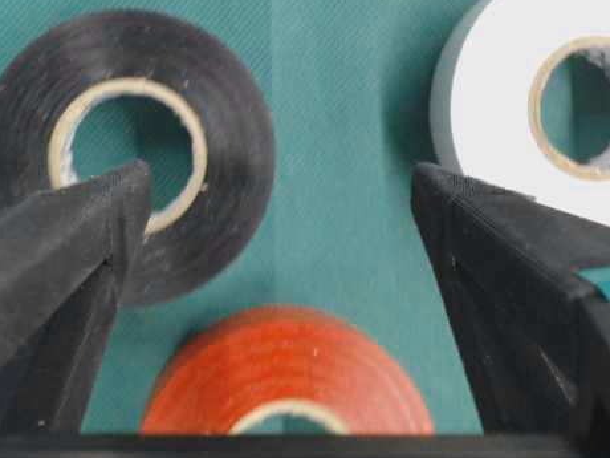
orange tape (x, y):
<291, 373>
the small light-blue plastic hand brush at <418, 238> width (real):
Not in view
black tape position in the image:
<232, 114>
